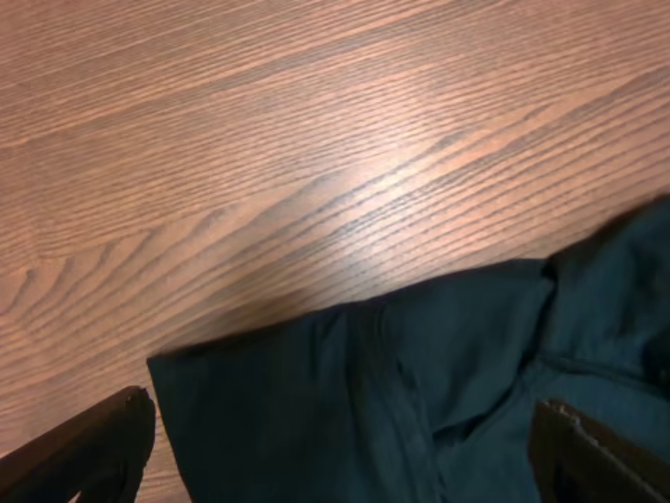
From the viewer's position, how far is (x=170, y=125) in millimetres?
336

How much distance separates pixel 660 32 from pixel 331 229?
0.295 meters

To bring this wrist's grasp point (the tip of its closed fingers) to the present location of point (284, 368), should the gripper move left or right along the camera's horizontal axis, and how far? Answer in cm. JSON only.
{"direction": "left", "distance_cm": 3.8}

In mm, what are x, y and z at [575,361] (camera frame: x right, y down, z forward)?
(169, 77, 312)

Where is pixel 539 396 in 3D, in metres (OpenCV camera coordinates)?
(0.143, 0.101, 0.313)

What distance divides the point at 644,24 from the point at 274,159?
0.990 ft

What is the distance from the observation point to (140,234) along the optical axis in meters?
0.336

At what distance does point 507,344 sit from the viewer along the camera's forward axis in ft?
1.042

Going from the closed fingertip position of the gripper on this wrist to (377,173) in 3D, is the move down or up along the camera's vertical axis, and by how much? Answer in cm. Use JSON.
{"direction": "up", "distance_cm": 9.2}

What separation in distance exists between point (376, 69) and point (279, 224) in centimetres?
13.6

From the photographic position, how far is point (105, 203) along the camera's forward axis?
0.336m

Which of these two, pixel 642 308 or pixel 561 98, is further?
pixel 561 98

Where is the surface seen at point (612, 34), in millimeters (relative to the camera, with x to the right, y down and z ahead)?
(212, -166, 340)

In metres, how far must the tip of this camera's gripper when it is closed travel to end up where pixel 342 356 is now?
0.240

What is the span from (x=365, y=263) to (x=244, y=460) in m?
0.167

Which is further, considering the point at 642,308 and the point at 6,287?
the point at 6,287

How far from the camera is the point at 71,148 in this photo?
13.17 inches

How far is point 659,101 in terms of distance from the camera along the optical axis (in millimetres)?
341

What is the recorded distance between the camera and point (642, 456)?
6.5 centimetres

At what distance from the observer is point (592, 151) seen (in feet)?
1.118

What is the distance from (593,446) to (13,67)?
1.362ft

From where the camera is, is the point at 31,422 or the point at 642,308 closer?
the point at 642,308

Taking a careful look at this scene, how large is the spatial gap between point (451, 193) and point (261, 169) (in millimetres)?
143

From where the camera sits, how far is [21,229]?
335 millimetres

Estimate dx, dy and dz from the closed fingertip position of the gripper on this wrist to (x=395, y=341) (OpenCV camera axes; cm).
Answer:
(4.3, 3.1, 23.3)
